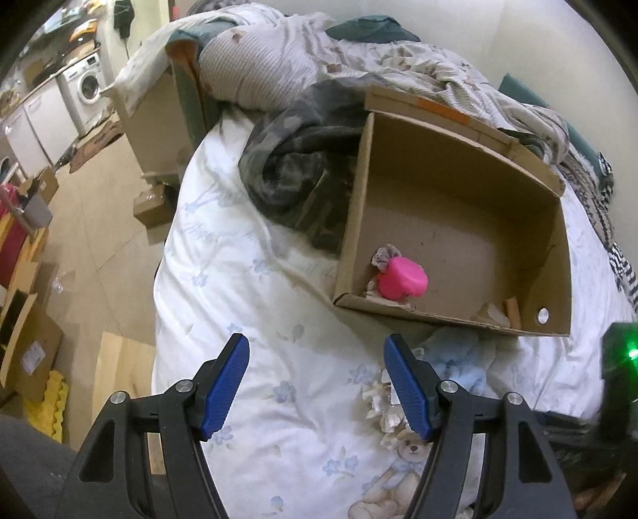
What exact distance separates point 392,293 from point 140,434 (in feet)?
0.760

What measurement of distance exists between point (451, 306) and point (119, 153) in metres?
1.901

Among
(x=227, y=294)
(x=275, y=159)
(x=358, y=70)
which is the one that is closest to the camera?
(x=227, y=294)

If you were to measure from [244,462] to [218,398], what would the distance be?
5.91 inches

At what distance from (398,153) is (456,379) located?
0.800ft

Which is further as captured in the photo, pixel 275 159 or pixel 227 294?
pixel 275 159

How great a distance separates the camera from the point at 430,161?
24.8cm

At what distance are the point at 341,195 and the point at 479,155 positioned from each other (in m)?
0.173

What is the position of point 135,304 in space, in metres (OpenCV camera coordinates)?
(-0.661, 0.120, 0.718)

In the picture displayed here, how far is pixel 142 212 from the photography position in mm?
747

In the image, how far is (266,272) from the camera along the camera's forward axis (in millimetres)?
257

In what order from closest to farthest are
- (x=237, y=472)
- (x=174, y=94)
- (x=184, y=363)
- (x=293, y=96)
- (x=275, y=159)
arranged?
(x=237, y=472) < (x=184, y=363) < (x=275, y=159) < (x=293, y=96) < (x=174, y=94)

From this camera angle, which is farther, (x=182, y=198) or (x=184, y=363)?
(x=182, y=198)

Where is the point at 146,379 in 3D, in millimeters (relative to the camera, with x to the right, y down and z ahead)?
(-421, 268, 459)

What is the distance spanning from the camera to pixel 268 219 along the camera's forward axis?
0.972 ft

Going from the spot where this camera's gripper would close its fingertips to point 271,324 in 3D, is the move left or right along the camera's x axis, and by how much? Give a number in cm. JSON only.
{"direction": "left", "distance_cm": 4.3}

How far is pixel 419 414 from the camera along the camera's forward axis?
67mm

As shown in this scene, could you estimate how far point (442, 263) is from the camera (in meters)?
0.277

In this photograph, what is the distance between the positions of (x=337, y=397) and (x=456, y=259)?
22.0 centimetres

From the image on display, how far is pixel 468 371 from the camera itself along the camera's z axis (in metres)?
0.179

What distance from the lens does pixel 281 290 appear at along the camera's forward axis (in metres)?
0.250

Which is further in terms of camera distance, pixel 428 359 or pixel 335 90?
pixel 335 90

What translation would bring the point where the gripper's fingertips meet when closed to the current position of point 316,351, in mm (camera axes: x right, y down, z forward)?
(0, 41, 97)

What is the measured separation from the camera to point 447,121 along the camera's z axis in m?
0.323

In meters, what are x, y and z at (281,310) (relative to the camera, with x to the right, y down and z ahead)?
(-0.035, 0.039, 0.241)

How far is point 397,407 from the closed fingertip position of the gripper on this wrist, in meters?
0.121

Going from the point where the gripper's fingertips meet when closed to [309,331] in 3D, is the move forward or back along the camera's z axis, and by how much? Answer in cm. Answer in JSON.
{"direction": "forward", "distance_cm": 10.4}
